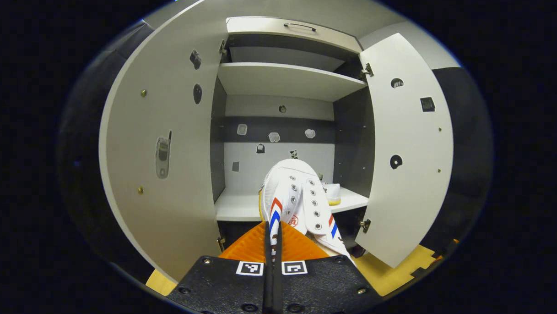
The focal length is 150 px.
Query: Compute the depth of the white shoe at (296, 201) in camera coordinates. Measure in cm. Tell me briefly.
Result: The distance between the lens and the white shoe at (296, 201) is 17.2 centimeters.
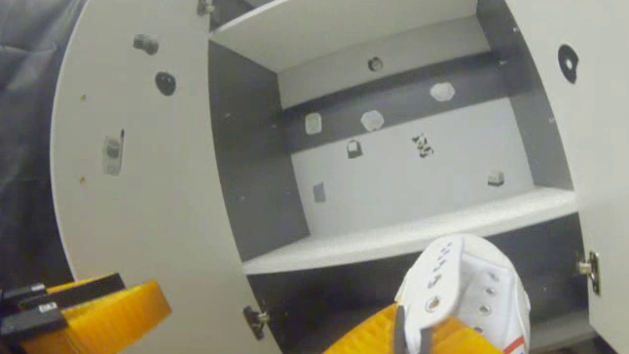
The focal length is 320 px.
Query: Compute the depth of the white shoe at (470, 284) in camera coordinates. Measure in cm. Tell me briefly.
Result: The distance between the lens and the white shoe at (470, 284) is 12.8 centimeters.
